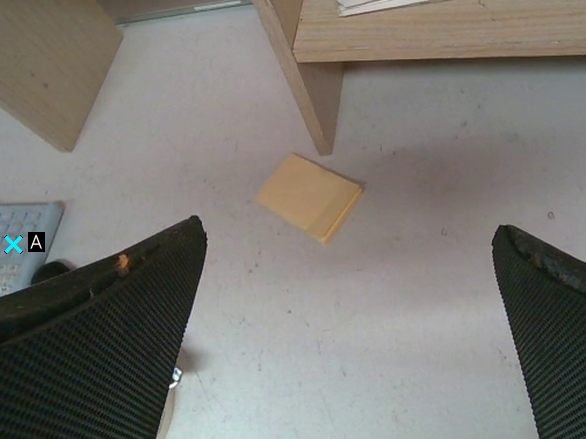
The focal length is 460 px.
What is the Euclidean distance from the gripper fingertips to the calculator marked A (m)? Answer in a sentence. The separation between the fingertips and the calculator marked A measures 0.356 metres.
